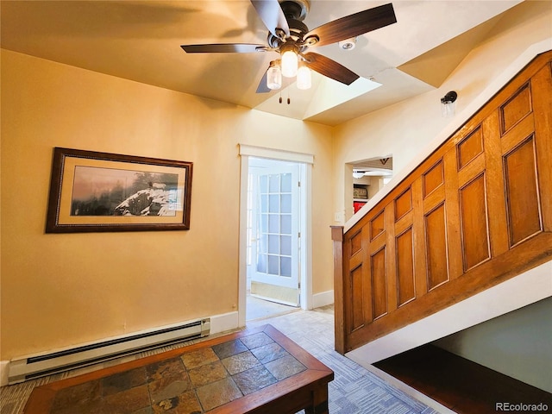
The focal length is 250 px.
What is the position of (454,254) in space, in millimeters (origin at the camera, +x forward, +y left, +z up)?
(1615, -1173, -308)

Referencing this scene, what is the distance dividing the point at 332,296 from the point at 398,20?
131 inches

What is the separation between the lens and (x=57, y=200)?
2.11 m

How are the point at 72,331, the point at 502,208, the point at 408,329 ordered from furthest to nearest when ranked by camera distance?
1. the point at 72,331
2. the point at 408,329
3. the point at 502,208

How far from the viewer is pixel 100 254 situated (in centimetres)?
229

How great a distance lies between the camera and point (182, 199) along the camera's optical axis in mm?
2656

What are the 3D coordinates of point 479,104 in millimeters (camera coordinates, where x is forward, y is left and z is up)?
(1533, -1264, 636)

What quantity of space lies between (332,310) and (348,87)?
2.89m

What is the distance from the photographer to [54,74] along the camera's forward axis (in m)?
2.14

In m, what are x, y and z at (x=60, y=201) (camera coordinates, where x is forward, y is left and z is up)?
(2.13, 1.86, 0.05)

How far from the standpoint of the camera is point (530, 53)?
4.43 ft

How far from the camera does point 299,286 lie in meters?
3.59

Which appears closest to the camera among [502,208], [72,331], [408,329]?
[502,208]

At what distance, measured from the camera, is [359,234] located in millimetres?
2219

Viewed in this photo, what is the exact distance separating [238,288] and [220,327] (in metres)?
0.46

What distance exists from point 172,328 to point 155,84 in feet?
8.19

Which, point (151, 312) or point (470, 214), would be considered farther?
point (151, 312)

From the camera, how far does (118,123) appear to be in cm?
238

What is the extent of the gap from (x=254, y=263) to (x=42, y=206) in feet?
9.64

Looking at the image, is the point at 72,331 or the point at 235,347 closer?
the point at 235,347

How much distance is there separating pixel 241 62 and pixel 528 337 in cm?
322

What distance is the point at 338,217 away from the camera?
12.1 feet

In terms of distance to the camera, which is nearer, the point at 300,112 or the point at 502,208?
the point at 502,208
